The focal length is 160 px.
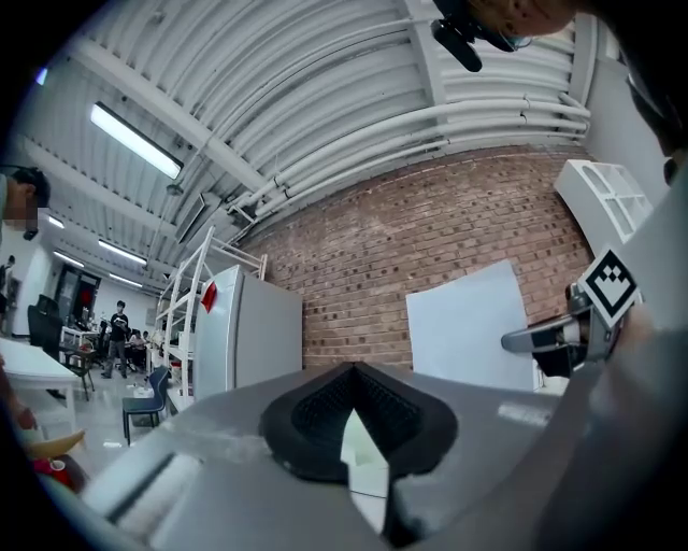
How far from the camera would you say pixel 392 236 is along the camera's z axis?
108.2 cm

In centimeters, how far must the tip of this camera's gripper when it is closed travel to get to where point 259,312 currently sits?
85.4

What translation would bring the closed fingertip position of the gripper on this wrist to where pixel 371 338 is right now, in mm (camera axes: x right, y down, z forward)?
(141, 310, 823)

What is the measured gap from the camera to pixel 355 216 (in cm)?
128.6

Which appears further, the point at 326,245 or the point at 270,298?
the point at 326,245

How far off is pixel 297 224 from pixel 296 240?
21.3 cm

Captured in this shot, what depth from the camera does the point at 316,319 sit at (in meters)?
1.144

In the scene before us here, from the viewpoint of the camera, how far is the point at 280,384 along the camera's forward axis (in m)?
0.068

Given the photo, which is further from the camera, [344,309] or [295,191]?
[295,191]

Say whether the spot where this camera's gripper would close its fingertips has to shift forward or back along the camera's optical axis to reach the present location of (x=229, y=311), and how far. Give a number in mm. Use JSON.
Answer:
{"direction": "forward", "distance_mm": 536}

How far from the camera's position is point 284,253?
61.01 inches

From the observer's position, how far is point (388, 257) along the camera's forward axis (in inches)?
41.21

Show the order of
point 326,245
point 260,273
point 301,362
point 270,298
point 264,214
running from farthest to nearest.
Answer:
1. point 264,214
2. point 260,273
3. point 326,245
4. point 301,362
5. point 270,298

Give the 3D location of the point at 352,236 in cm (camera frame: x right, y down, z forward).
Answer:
(4.2, -32.6, 123.6)

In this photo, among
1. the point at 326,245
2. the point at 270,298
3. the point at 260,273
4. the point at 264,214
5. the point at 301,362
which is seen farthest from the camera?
the point at 264,214

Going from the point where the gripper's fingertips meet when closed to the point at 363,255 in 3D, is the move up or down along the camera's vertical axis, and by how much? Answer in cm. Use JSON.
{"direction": "up", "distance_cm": 21.3}

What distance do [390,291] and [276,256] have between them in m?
1.207

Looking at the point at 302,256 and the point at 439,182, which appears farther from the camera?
the point at 302,256

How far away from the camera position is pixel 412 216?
41.76 inches

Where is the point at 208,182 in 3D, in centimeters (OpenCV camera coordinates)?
(-172.6, -119.3, 147.5)

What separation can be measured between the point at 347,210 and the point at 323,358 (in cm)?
119.6

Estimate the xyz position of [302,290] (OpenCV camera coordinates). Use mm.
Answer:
(-359, 98, 1290)

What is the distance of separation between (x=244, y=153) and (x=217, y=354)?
6.185 ft

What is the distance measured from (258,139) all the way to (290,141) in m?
0.331

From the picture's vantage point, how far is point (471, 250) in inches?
32.30

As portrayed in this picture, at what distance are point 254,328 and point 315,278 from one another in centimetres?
62.2

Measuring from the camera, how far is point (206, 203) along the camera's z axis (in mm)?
1474
